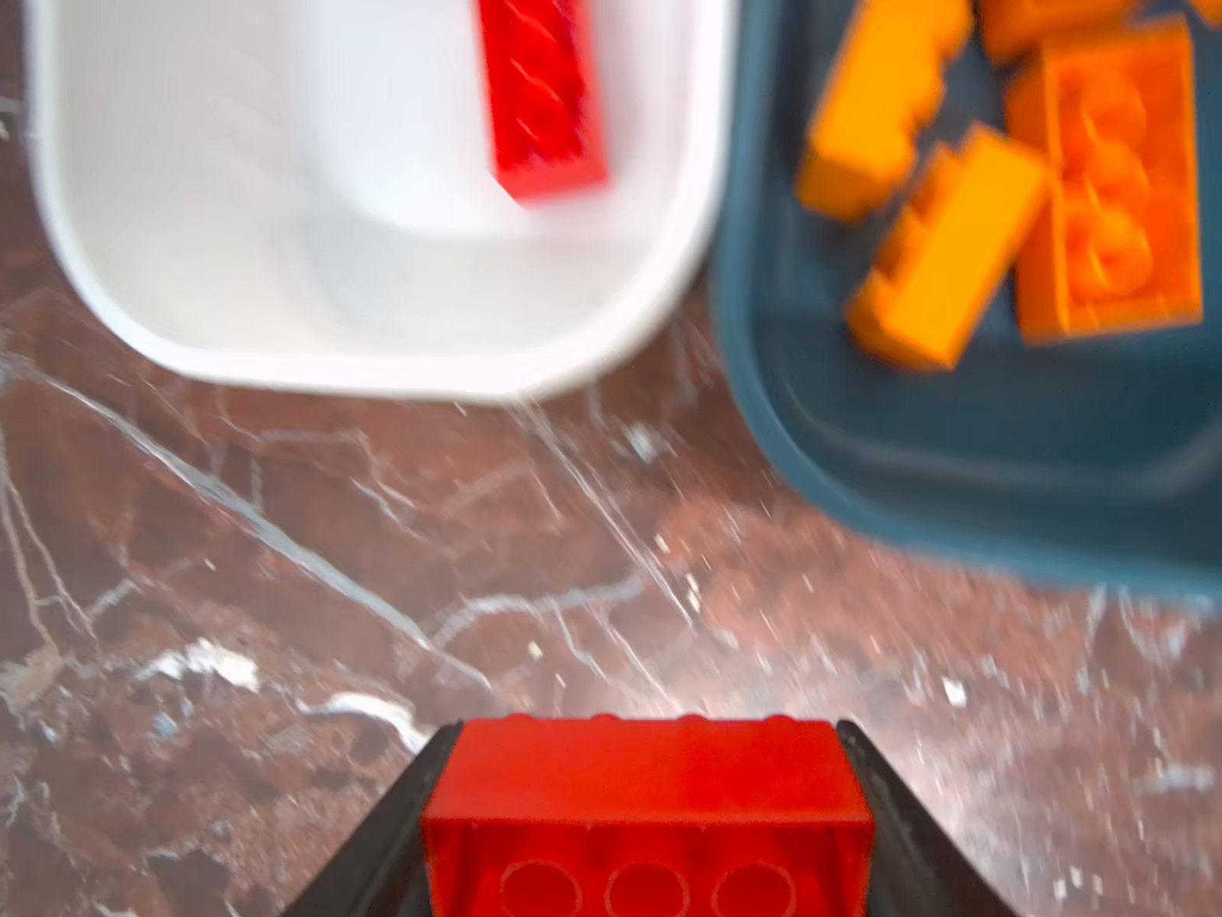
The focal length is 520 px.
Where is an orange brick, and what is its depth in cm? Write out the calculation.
Pixel: (946, 252)
Endpoints: (897, 221), (1001, 279)
Size in pixels = √((1001 - 897)² + (279 - 221)²) = 119 px
Real size ≈ 2.8 cm
Distance = focal length × real size / size in pixels = 520 × 2.8 / 119 = 12.2 cm
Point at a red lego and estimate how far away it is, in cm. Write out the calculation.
Pixel: (535, 33)
Endpoints: (488, 101), (595, 89)
Size in pixels = √((595 - 488)² + (101 - 89)²) = 108 px
Real size ≈ 3.2 cm
Distance = focal length × real size / size in pixels = 520 × 3.2 / 108 = 15.4 cm
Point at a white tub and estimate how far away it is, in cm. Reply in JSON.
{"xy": [288, 229], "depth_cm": 17.9}
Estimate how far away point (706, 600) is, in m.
0.174
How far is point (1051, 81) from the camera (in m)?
0.130
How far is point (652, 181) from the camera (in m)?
0.166
